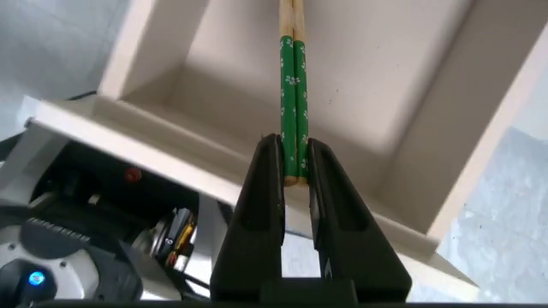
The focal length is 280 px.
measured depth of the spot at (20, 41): 0.70 m
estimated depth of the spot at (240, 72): 0.39 m
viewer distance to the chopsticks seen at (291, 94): 0.14 m
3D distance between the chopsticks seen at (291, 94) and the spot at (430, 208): 0.23 m
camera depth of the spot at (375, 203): 0.37 m
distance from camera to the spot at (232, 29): 0.38 m
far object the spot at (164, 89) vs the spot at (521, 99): The spot at (164, 89)
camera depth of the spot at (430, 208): 0.29 m
